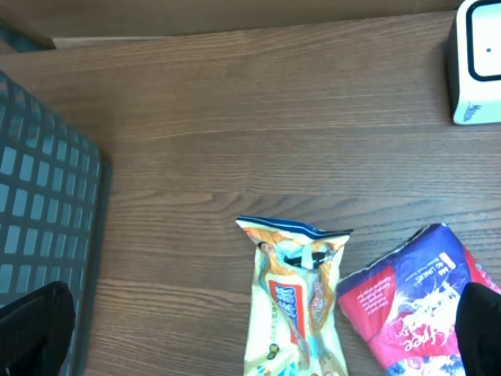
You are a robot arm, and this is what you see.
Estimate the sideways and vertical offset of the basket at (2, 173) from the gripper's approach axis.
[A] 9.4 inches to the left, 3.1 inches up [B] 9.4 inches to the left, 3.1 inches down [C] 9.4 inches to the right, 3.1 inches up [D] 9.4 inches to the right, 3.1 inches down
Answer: [B] 9.4 inches to the left, 3.1 inches down
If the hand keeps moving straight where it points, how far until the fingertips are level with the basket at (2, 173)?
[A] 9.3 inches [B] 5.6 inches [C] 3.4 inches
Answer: [A] 9.3 inches
